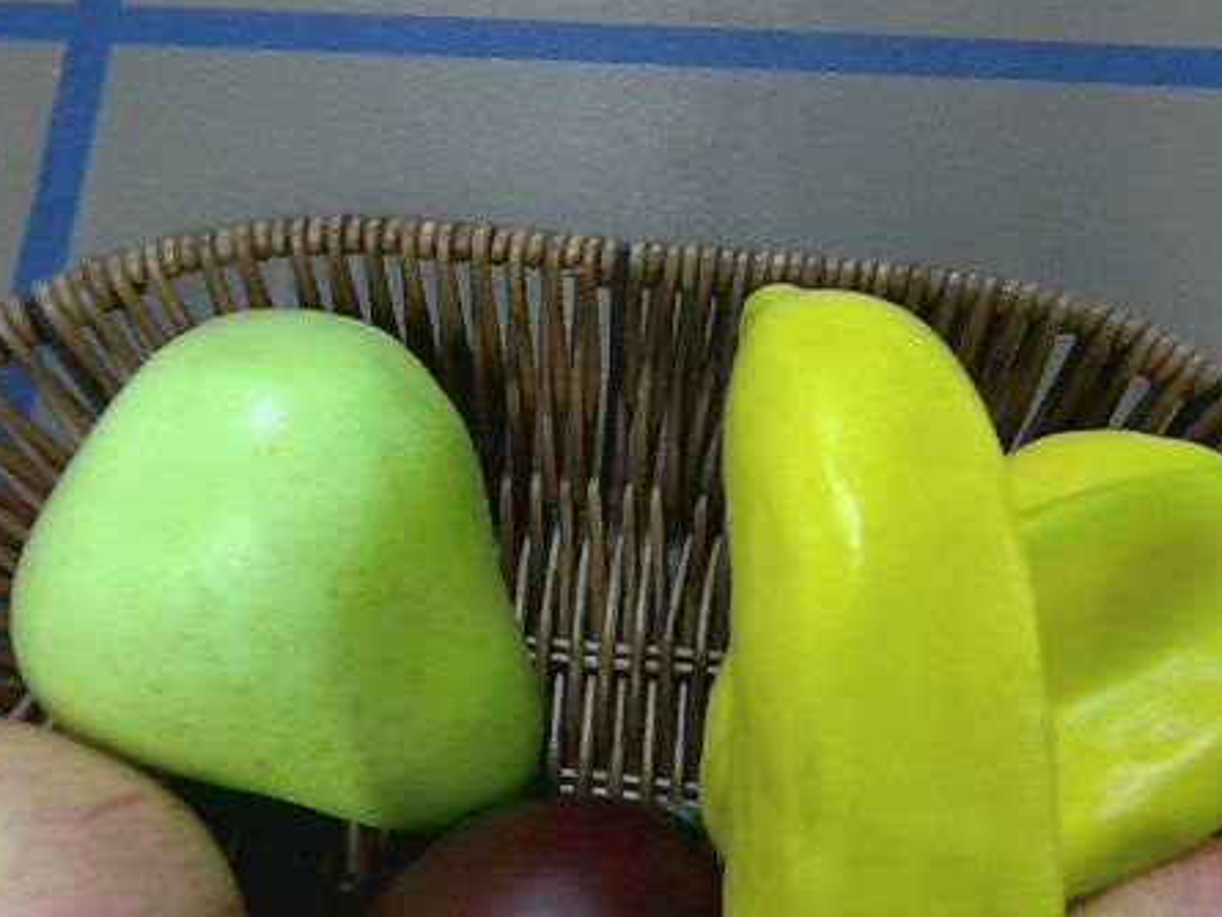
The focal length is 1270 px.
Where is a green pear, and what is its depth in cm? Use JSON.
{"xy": [262, 599], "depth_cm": 17.1}
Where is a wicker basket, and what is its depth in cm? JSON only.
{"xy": [580, 347], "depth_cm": 23.5}
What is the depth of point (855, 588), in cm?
12.8
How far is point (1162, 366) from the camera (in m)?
0.22
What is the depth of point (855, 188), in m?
0.27
